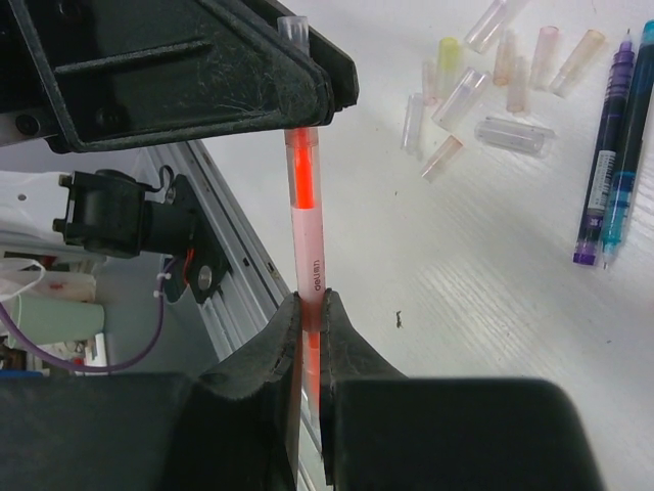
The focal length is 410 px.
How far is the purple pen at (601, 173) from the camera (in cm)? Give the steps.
True size ≈ 12.0 cm
Opposite edges: (583, 264), (629, 33)
Size in pixels = sqrt((629 - 583)^2 + (264 - 33)^2) = 236 px
Depth = focal length * true size / size in pixels = 410 * 12.0 / 236 = 20.8 cm
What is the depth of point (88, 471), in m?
0.030
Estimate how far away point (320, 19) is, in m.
0.396
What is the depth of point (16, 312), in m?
0.569
